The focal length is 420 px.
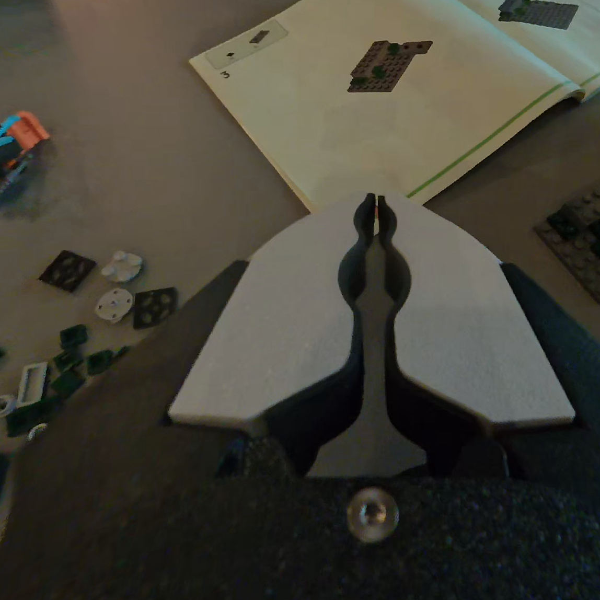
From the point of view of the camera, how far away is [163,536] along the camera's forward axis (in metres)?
0.056

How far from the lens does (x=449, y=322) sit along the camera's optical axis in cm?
7.8

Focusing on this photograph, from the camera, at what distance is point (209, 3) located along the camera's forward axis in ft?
0.962

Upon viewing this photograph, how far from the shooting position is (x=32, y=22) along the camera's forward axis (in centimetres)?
29.4

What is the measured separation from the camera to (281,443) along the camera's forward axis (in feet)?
0.238

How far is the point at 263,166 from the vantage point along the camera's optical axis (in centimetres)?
23.1

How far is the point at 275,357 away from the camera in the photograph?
7.7cm

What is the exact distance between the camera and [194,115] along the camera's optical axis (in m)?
0.250

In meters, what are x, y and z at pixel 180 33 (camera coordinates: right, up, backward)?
(-0.081, 0.183, -0.281)

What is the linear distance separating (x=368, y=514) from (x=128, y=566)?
26 millimetres

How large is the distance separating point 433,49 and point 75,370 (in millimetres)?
251

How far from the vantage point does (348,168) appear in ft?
0.727

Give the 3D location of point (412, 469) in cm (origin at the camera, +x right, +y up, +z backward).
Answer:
(4.4, -6.2, -16.7)

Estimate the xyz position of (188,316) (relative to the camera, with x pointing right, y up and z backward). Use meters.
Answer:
(-0.020, -0.002, -0.088)
